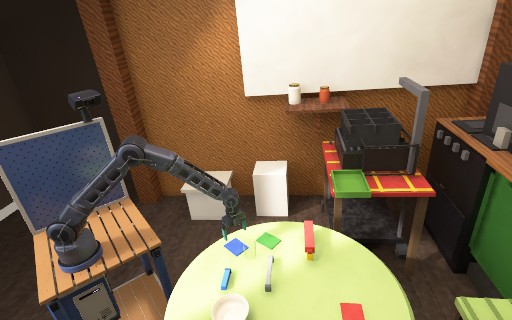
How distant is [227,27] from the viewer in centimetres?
262.8

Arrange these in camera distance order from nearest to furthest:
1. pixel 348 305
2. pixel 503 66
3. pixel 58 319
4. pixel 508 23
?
1. pixel 348 305
2. pixel 58 319
3. pixel 503 66
4. pixel 508 23

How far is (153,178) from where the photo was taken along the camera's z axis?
3.36 meters

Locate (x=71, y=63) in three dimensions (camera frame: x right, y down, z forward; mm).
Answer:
(-2171, -1136, 3388)

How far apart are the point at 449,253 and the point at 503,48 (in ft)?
5.49

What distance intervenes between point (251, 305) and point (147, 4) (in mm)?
2653

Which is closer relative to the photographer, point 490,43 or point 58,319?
point 58,319

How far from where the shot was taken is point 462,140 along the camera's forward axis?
2027 millimetres

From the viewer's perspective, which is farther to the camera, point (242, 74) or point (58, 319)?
point (242, 74)

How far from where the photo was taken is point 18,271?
2626 millimetres

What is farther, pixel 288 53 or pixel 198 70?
pixel 198 70

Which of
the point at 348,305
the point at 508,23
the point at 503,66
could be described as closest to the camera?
the point at 348,305

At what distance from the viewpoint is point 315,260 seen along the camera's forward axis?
4.735 ft

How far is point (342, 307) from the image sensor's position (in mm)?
1194

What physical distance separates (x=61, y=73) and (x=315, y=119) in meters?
3.08

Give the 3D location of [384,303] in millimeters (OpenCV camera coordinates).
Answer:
(536, 599, 1202)

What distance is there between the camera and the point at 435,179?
2.45 m

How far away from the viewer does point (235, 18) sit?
2586mm

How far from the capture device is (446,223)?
2.25m

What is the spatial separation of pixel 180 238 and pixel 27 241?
1654mm

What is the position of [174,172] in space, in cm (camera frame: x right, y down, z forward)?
(-36.6, 5.6, 129.2)

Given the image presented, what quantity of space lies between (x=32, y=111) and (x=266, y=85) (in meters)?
3.17

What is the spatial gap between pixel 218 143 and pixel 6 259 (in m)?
2.34
